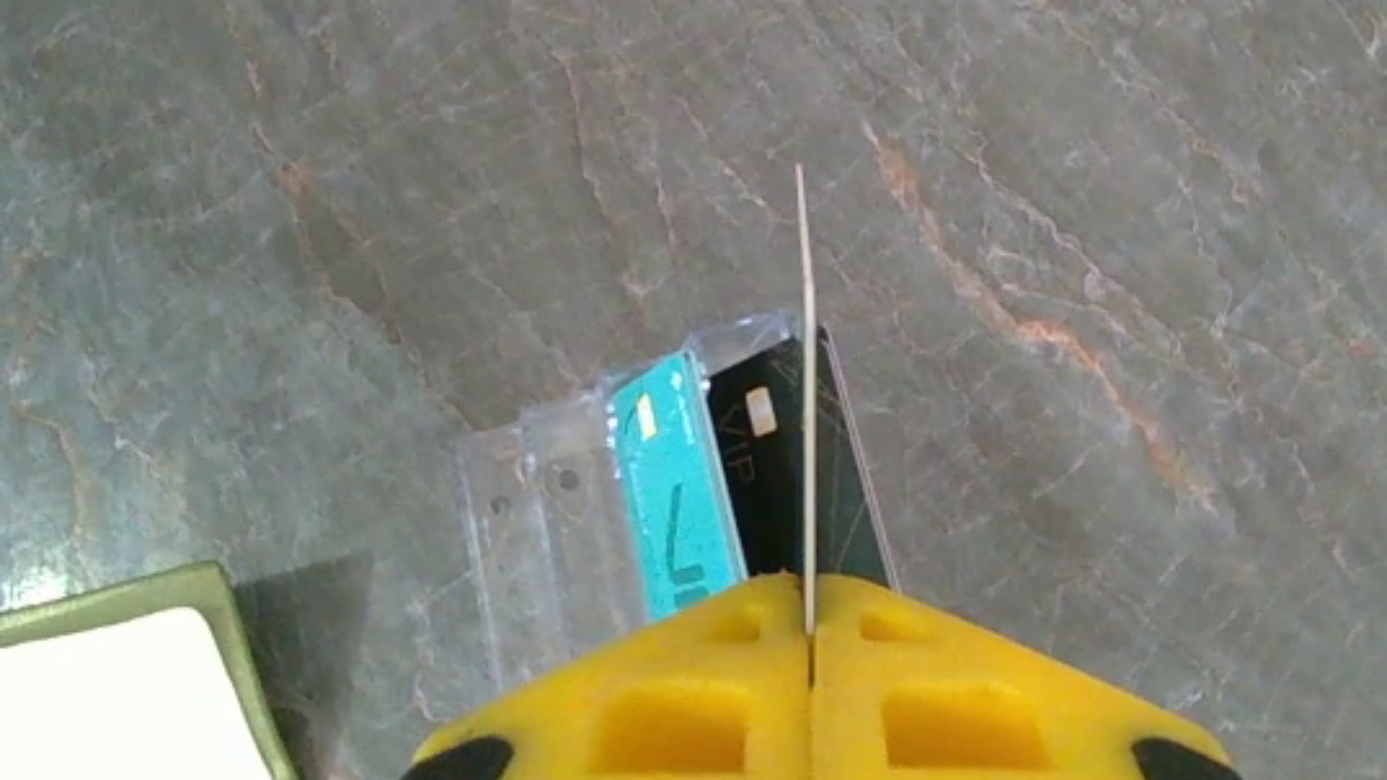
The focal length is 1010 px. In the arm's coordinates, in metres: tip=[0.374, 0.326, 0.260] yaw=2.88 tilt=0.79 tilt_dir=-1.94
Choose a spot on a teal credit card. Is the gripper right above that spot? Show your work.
Teal credit card: at (680, 512)
Going straight down, the gripper lands at: (737, 602)
Offset right in the image ≈ -0.017 m
Offset up in the image ≈ 0.022 m
Image right, in the arm's axes = (cos(yaw), sin(yaw)) = (cos(2.88), sin(2.88)) = (-0.966, 0.259)
Image up, in the arm's axes = (-sin(yaw), cos(yaw)) = (-0.259, -0.966)
Move = offset right × image right + offset up × image up = -0.017 × (-0.966, 0.259) + 0.022 × (-0.259, -0.966) = (0.011, -0.026) m
Target = tip + move = (0.374, 0.326) + (0.011, -0.026) = (0.385, 0.300) m
Distance to move = √(0.011² + (-0.026)²) = 0.028 m
Lined up (within 0.02 m)? 0.028 ≥ 0.02, so no
